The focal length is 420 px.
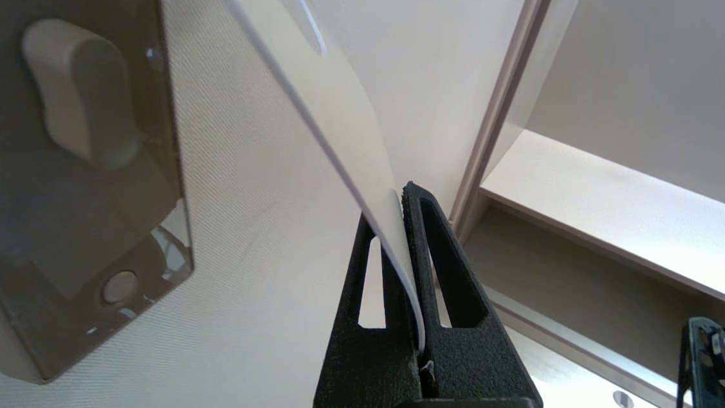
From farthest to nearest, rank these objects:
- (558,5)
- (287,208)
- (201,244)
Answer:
1. (558,5)
2. (287,208)
3. (201,244)

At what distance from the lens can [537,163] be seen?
3.741ft

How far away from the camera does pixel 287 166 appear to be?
28.3 centimetres

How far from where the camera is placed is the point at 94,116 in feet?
0.419

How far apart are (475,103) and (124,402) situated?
0.698m

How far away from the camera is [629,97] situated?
1071 mm

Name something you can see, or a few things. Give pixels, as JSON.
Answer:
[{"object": "thin white sign", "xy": [335, 109]}]

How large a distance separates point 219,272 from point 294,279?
0.370 ft

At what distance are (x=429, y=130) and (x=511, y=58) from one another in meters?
0.380

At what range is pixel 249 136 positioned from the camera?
9.24 inches

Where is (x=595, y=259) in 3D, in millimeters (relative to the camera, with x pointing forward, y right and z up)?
(1245, 699, -166)

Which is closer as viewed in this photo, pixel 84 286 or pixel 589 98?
pixel 84 286

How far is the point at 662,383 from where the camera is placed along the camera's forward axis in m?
0.986

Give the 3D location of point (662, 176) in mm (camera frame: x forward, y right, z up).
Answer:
(1108, 797, 74)

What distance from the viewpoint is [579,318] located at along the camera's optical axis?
1.096m

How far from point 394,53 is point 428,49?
8.6 cm

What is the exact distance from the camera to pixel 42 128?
0.408 ft

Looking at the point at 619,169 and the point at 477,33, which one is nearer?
the point at 477,33
